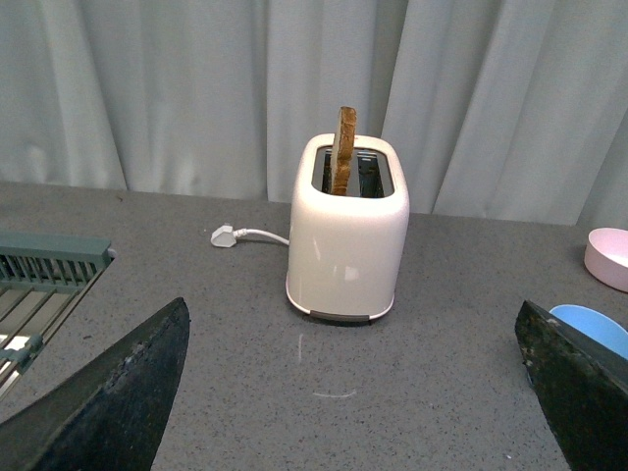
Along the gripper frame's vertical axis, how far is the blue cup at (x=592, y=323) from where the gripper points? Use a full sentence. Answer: For the arm to point straight at the blue cup at (x=592, y=323), its up/down shift in the tool frame is 201 millimetres down.
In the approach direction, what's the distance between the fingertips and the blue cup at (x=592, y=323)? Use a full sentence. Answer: Projected onto the approach axis, the distance from the fingertips to the blue cup at (x=592, y=323) comes to 223 millimetres.
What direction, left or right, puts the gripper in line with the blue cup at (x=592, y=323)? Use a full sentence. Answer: Aligning the TCP with the blue cup at (x=592, y=323) requires a shift to the right.
